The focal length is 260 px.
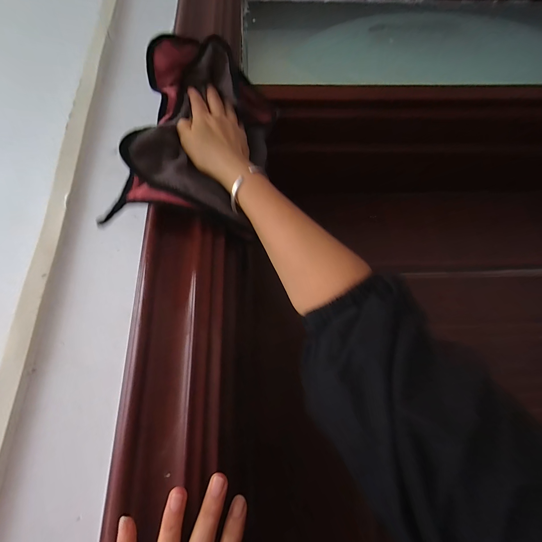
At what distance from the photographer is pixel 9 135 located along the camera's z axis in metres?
0.397

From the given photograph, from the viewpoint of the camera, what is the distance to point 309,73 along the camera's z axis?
53.2 centimetres

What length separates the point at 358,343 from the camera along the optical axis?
16.9 centimetres

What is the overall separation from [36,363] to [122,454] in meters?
0.126

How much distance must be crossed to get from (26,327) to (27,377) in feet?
0.153

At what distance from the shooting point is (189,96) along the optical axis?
1.124ft

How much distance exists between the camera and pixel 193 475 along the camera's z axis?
0.221 m

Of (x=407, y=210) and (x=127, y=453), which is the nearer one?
(x=127, y=453)

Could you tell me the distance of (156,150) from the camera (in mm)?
282

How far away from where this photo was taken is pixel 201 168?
0.990 ft

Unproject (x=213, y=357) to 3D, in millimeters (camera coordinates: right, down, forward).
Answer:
(-59, 88, 260)

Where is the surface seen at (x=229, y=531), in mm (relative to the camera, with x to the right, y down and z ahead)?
(-31, 194, 190)

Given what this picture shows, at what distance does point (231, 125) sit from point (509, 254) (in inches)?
24.66

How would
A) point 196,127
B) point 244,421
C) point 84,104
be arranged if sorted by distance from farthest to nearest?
point 244,421, point 84,104, point 196,127

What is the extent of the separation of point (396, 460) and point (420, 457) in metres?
0.013

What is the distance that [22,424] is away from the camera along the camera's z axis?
231mm

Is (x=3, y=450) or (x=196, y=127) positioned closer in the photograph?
(x=3, y=450)

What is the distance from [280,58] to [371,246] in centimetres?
49.2

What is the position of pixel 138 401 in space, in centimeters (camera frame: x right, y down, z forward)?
(-11.9, 11.7, 22.9)

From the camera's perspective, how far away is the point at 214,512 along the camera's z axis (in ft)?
0.609

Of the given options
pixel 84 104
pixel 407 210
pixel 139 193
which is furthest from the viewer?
pixel 407 210

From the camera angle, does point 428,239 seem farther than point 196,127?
Yes

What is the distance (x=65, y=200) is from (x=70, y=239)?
0.166ft
